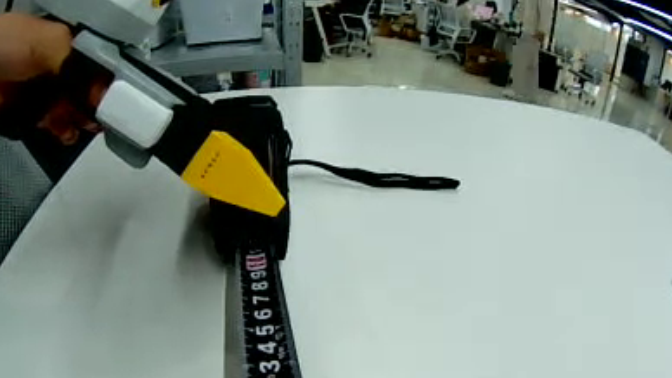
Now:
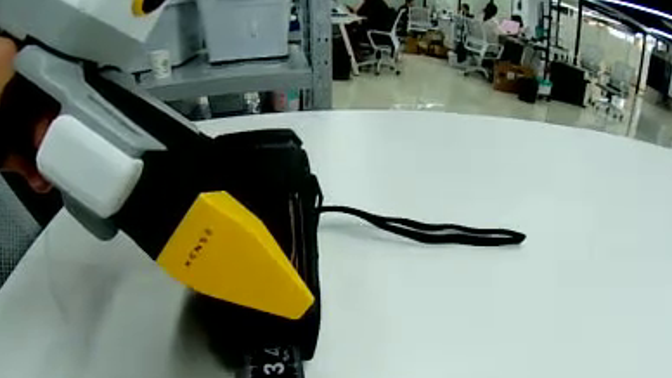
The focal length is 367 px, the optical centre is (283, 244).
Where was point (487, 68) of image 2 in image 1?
[459, 52]
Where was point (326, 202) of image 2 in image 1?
[295, 156]
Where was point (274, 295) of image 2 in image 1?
[258, 197]
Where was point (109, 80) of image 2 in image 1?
[133, 56]
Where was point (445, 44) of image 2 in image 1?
[418, 27]
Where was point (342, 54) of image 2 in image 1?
[313, 36]
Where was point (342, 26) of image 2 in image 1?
[314, 9]
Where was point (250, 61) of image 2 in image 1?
[224, 43]
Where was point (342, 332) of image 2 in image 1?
[309, 244]
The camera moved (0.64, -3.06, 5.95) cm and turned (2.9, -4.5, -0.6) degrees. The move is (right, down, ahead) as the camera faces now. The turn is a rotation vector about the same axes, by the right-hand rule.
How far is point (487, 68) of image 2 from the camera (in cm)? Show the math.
Match in image 1: (459, 52)
Lens distortion: too large to triangulate
Depth by eye ≈ 403.8 cm
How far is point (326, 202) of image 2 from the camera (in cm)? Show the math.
Match in image 1: (295, 156)
Lens distortion: small
Without the rotation = (295, 156) rotated by (-2.9, 4.5, 0.6) degrees = (325, 175)
Parallax in y = 175 - 202 = -27 px
Pixels from centre = 175 - 244 = -69 px
Depth = (focal length * move down - pixels from centre * move ahead) / parallax = (367 * (-3.06) - (-69) * 5.95) / (-27) = (-1123.02 - (-410.55)) / (-27) = -712.47 / (-27) = 26.4 cm
